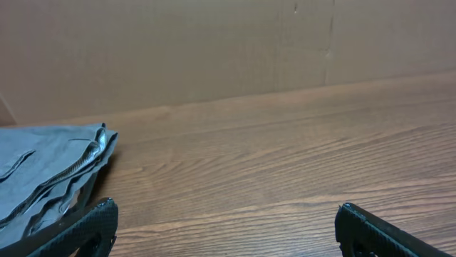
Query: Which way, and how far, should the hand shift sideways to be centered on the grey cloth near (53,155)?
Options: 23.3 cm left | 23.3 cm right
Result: 23.3 cm left
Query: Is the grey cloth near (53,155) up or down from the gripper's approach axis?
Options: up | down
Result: down
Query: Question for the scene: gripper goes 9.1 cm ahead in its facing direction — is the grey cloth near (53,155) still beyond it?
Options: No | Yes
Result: Yes
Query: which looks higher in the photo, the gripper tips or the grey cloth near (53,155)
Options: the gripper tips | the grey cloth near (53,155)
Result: the grey cloth near (53,155)
